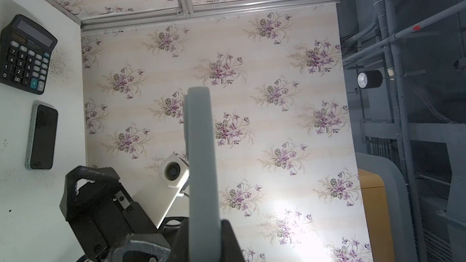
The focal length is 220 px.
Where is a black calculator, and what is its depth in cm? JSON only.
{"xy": [28, 44], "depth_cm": 50.8}
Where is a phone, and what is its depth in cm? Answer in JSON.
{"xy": [43, 128], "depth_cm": 55.2}
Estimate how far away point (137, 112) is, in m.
0.830
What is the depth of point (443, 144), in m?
2.007
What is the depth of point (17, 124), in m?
0.491
